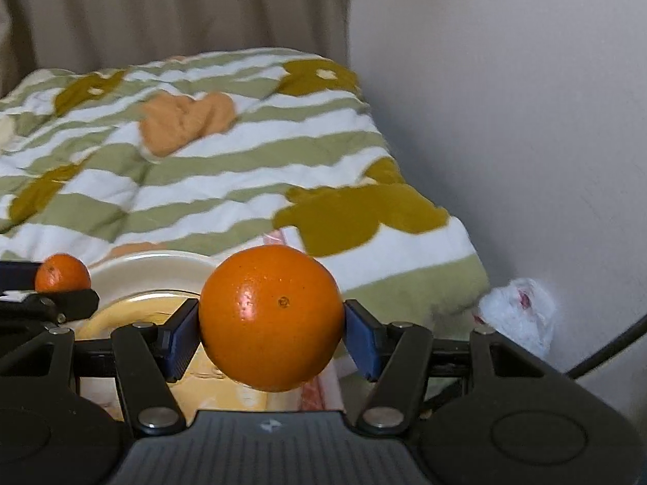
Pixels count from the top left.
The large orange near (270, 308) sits 11.7cm from the camera.
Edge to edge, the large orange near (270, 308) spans 4.9cm.
